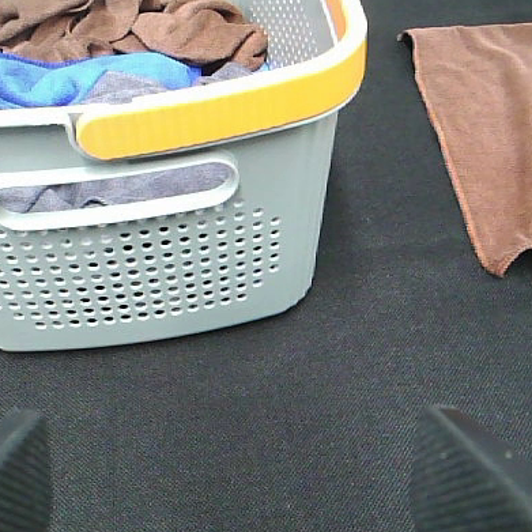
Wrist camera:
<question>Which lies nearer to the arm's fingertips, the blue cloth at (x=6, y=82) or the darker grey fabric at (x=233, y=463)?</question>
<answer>darker grey fabric</answer>
